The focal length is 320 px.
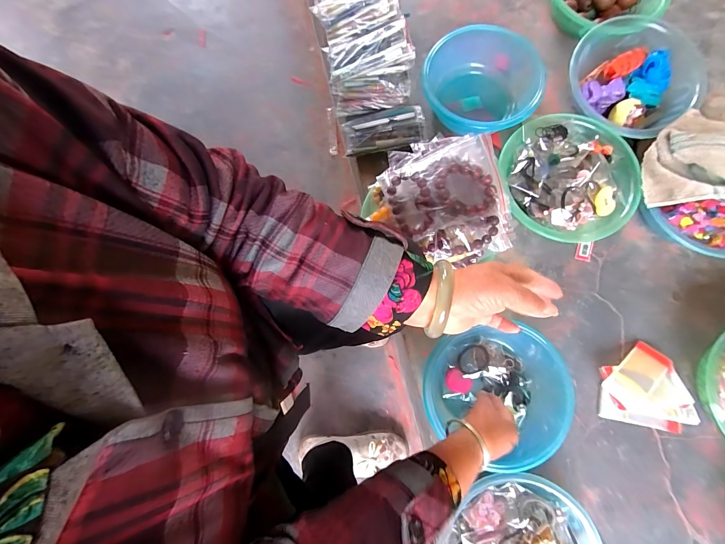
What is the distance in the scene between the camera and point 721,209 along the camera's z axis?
511 millimetres

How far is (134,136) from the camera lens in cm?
20.2

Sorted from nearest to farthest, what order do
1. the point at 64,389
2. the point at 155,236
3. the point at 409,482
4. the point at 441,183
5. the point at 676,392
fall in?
the point at 64,389, the point at 155,236, the point at 409,482, the point at 441,183, the point at 676,392

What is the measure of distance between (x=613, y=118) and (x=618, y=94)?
5.1 cm

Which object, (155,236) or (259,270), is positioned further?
(259,270)

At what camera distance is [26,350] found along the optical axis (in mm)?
125

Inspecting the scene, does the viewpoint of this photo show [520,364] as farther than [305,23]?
No

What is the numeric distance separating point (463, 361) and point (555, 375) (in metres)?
0.151

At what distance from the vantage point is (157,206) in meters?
0.216

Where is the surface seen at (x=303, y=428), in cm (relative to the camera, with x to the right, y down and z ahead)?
(-13.5, 36.2, 74.2)

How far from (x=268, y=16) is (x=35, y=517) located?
47.34 inches

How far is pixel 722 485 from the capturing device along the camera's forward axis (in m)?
0.534

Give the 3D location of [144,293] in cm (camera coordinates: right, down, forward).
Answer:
(-12.5, 1.3, 18.5)

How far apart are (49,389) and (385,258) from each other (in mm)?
222

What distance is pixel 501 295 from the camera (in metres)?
0.288

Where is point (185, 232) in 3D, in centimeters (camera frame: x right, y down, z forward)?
(-13.2, -3.0, 24.0)

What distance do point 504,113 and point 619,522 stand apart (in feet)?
2.458

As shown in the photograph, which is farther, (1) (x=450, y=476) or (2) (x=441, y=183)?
(2) (x=441, y=183)

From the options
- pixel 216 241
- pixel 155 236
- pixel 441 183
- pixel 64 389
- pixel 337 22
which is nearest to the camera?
pixel 64 389

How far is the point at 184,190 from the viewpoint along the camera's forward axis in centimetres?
22.9

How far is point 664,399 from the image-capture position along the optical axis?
52.6 cm

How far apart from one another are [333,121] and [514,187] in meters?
0.548

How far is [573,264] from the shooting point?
0.604 metres
